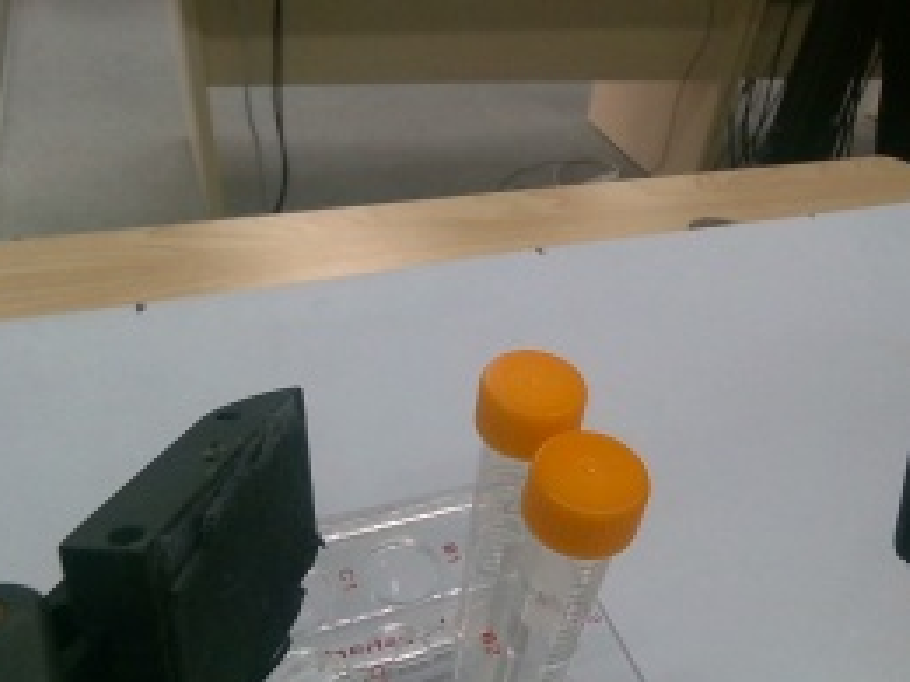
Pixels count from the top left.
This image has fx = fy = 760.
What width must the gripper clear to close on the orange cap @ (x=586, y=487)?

Around 19 millimeters across.

